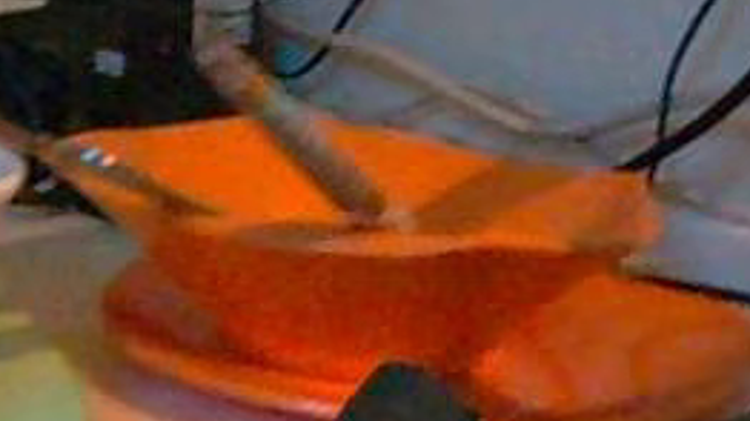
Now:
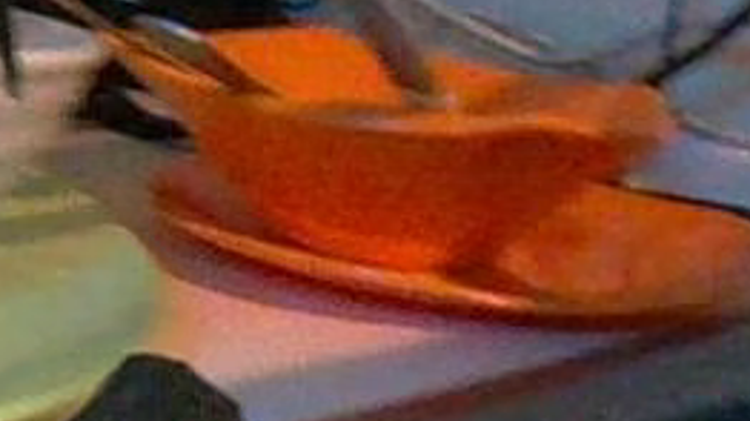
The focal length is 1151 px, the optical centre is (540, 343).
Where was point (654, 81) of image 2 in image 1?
[646, 164]
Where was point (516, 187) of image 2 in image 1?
[486, 300]
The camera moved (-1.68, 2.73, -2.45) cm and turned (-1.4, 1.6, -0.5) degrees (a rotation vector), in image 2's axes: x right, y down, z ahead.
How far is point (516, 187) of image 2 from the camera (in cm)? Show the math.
Match in image 1: (486, 300)
Lens distortion: small
Corrected for the turn = (486, 300) rotated by (1.4, -1.6, 0.5) degrees = (454, 271)
Disparity in y = 271 - 187 = 84 px
Pixels from centre = 271 - 343 = -72 px
Depth = (focal length * move down - pixels from centre * move ahead) / disparity = (1151 * 2.73 - (-72) * (-2.45)) / 84 = (3142.23 - 176.4) / 84 = 2965.83 / 84 = 35.3 cm
